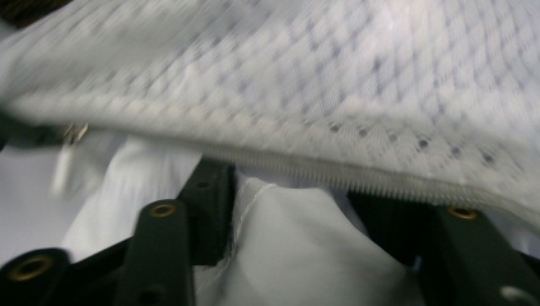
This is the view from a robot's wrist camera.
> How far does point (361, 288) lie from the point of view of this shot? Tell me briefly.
Estimated at 7.9 centimeters.
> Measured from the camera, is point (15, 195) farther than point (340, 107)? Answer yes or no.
yes
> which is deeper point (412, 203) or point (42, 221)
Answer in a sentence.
The farther one is point (42, 221).
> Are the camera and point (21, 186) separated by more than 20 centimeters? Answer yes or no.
no
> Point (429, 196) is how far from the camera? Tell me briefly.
Estimated at 7.8 centimeters.
